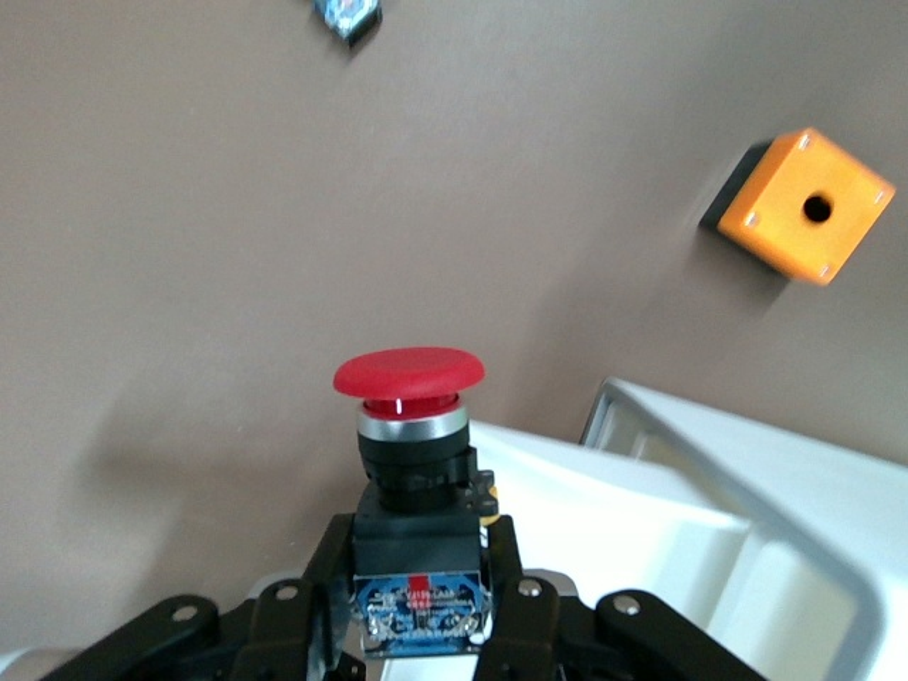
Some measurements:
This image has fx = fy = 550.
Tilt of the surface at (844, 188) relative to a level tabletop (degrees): 1
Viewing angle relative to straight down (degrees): 12
